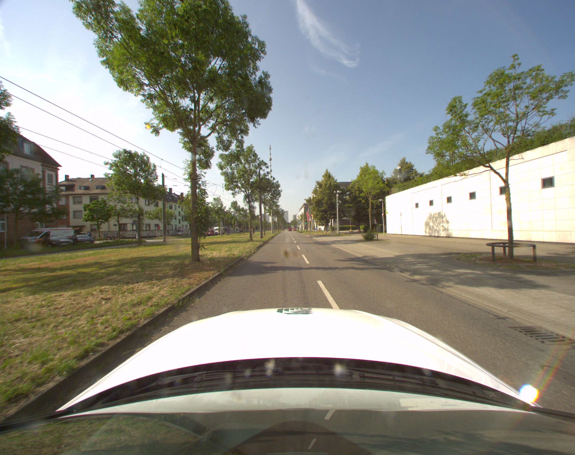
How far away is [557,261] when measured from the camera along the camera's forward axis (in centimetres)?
724

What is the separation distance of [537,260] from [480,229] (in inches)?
417

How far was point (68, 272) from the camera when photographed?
7.37 m

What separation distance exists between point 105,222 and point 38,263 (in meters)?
43.4

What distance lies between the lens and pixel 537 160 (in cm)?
1259

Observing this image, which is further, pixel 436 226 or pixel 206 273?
pixel 436 226

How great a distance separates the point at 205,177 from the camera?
27.7 ft

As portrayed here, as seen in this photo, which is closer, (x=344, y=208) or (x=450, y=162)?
(x=450, y=162)

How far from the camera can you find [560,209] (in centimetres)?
1163

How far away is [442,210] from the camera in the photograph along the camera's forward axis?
20356 mm

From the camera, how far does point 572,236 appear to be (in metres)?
11.2

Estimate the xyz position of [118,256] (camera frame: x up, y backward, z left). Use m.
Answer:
(-1.66, -11.89, 9.56)

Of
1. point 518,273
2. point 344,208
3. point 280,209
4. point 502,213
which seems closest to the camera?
point 518,273

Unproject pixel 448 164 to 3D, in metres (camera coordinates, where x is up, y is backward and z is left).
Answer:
(2.57, -9.02, -6.58)

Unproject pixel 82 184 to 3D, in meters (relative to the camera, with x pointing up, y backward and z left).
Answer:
(9.73, -50.85, 49.41)

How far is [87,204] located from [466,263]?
5809 centimetres

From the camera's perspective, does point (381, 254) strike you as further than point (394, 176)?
No

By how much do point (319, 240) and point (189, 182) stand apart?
1914cm

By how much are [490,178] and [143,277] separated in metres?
21.3

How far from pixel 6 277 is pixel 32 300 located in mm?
4571

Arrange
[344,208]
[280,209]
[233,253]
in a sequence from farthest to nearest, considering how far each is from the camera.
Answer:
1. [280,209]
2. [344,208]
3. [233,253]

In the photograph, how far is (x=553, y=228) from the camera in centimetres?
1197

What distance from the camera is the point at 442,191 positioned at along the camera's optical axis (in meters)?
20.3
